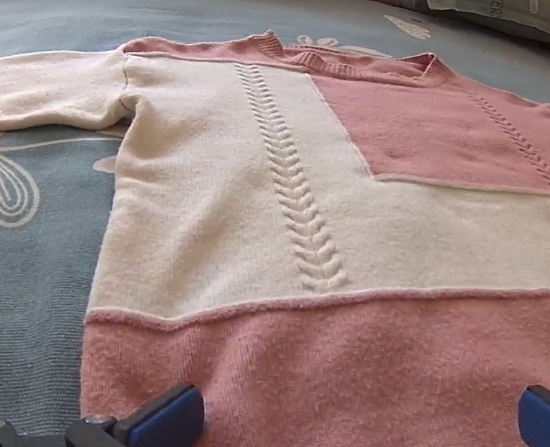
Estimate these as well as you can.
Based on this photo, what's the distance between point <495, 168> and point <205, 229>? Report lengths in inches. 9.2
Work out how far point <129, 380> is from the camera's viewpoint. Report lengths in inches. 6.1
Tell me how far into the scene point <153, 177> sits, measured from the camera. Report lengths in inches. 9.9
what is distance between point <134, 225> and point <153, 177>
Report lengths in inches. 1.7
